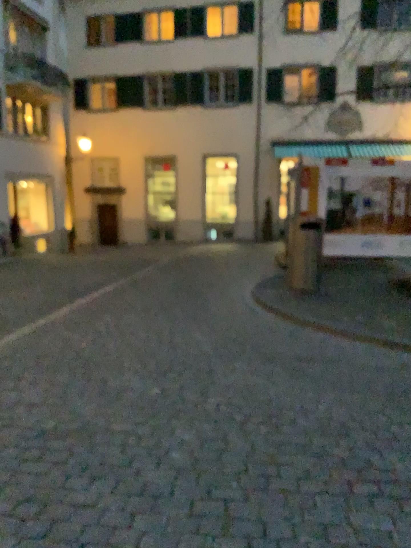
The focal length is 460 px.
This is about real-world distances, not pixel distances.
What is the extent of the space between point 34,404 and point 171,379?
106 centimetres

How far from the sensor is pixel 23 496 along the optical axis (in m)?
2.27

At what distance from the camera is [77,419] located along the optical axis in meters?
3.08

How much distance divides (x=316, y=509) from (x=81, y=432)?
1488mm

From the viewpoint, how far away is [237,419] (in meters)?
3.10

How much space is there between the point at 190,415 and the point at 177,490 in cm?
85

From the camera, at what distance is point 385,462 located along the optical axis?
257 centimetres

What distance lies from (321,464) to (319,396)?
964 millimetres

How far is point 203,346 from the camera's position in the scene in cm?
462

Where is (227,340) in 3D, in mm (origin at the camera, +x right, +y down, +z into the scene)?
(231, 749, 4812)

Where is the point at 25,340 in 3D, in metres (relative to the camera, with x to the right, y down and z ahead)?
(-1.89, 0.77, 4.92)

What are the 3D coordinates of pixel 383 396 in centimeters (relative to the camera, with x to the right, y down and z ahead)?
(134, 96, 348)

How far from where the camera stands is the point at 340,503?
7.28ft

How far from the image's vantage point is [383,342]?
15.4 ft

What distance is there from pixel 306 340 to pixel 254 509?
9.21ft

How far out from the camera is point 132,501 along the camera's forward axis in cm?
223

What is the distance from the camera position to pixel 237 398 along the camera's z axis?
135 inches
